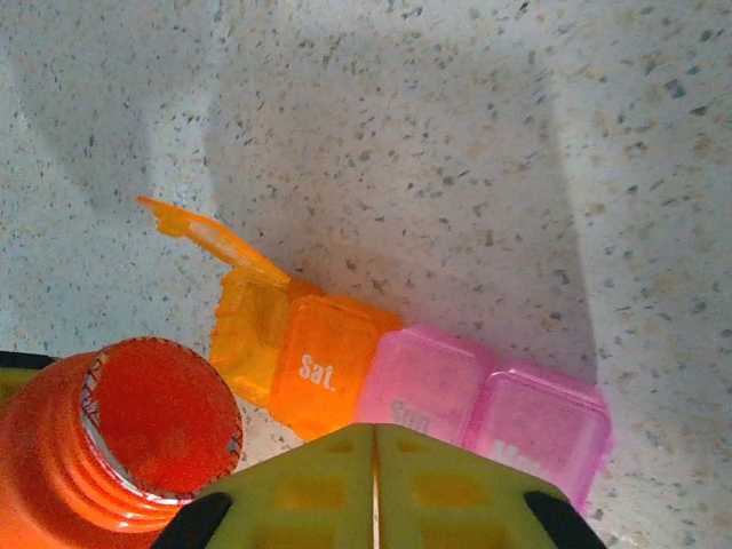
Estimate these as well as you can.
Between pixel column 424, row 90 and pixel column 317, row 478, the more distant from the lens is pixel column 424, row 90.
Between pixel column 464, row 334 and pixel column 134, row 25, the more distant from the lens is pixel column 134, row 25.
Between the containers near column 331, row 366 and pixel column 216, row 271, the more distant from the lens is pixel column 216, row 271.
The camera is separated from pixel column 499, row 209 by 12.6 centimetres.
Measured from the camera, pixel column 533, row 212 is 12.2 centimetres away.
